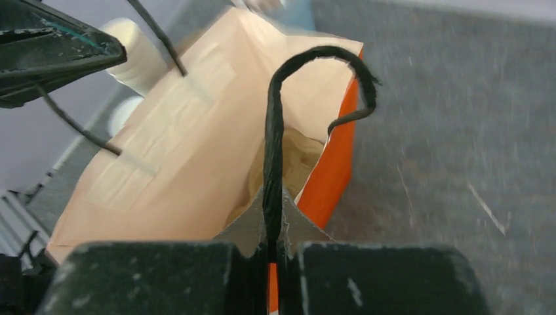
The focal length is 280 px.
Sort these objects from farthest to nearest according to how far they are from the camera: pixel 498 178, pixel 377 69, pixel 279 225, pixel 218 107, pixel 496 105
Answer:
pixel 377 69 > pixel 496 105 > pixel 498 178 > pixel 218 107 > pixel 279 225

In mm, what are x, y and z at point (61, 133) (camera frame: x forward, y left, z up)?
(662, 508, 59)

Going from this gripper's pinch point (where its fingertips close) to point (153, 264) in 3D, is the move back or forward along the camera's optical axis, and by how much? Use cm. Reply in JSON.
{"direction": "back", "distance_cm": 11.8}

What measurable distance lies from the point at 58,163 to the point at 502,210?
2.670 ft

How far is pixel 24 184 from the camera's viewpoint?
0.640 m

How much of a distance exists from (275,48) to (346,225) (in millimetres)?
269

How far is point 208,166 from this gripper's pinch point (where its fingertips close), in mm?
111

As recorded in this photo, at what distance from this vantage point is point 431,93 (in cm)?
43.3

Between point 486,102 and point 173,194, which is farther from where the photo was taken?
point 486,102

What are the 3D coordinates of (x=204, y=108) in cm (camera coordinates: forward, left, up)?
(22.0, 5.6, 3.9)

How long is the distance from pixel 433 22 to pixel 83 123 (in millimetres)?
752

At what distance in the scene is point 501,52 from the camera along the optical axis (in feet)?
1.402

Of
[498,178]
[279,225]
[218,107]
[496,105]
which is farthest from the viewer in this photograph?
[496,105]

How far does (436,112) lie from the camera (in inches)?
16.48

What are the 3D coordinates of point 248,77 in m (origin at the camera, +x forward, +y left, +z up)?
(0.233, 0.023, 0.066)

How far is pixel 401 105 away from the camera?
1.441 feet

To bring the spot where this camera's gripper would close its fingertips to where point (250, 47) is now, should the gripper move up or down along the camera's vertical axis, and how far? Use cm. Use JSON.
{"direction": "up", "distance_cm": 10.4}

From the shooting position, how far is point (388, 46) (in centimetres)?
49.0

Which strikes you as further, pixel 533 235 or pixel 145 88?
pixel 145 88

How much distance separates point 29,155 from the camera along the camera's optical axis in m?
0.632

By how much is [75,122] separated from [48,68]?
1.996ft

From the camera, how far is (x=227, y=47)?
0.705 feet

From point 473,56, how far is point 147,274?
0.545 m

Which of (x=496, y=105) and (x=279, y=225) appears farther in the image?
(x=496, y=105)

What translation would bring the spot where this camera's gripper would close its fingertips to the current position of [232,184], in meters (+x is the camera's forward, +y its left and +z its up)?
(0.123, 0.041, -0.008)

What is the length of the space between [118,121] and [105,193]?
0.392 m

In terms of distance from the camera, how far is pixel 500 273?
322 mm
